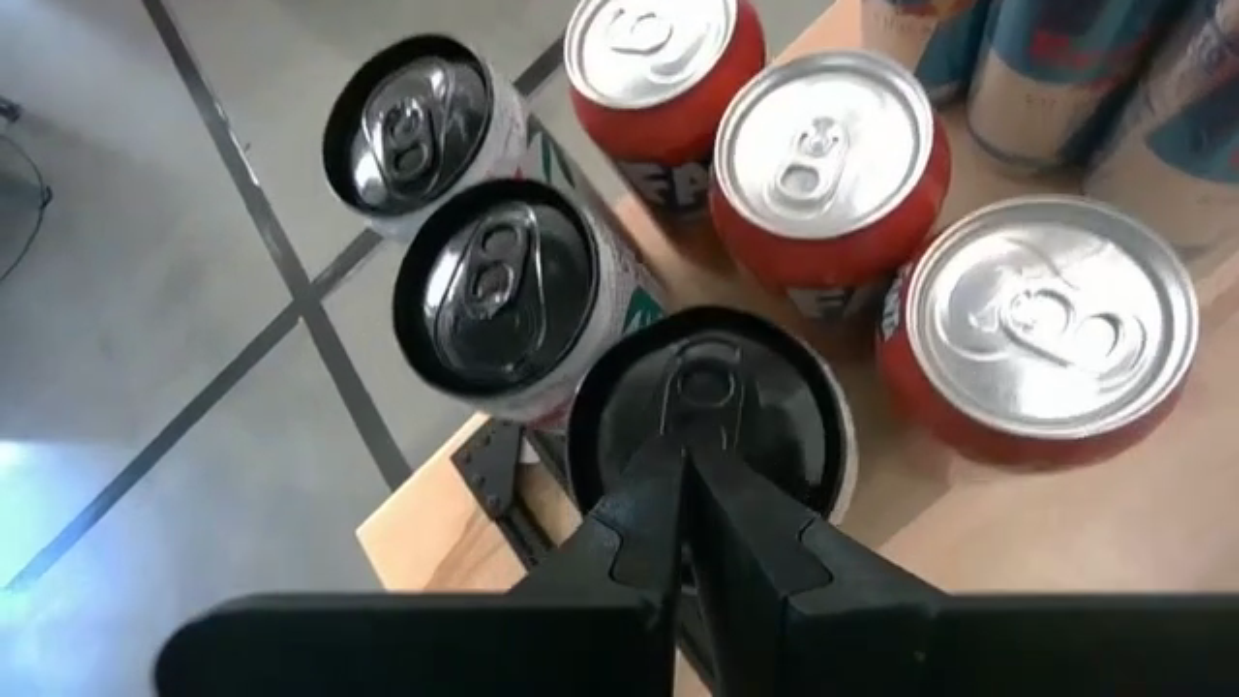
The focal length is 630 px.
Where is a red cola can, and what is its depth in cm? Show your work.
Position in the image: (1038, 330)
Opposite edges: (1038, 196), (1038, 467)
Size in pixels = 467 − 196 = 271 px
Actual size ≈ 6.0 cm
Distance from the camera = focal length × actual size / size in pixels = 630 × 6.0 / 271 = 13.9 cm
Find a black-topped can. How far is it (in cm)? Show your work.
Position in the image: (527, 287)
Opposite edges: (437, 389), (596, 209)
Size in pixels = √((596 − 437)² + (389 − 209)²) = 240 px
Actual size ≈ 5.4 cm
Distance from the camera = focal length × actual size / size in pixels = 630 × 5.4 / 240 = 14.2 cm
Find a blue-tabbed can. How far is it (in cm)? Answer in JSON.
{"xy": [922, 30], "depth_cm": 22.7}
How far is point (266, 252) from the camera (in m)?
1.837
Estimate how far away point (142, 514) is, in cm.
179.8
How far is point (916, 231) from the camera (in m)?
0.159
